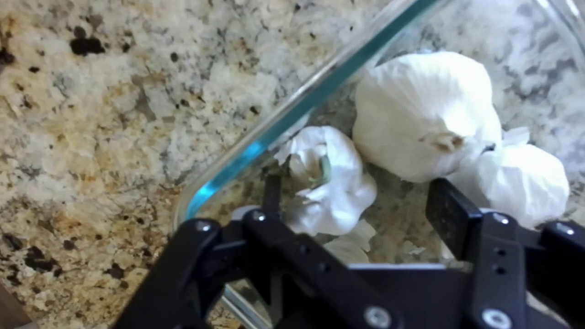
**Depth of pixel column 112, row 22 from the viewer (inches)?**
6.7 inches

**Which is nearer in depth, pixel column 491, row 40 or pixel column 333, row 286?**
pixel column 333, row 286

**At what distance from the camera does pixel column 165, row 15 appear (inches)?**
6.6 inches

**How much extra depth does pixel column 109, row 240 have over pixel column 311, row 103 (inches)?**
1.2 inches

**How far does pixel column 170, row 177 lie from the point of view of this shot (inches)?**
7.6 inches

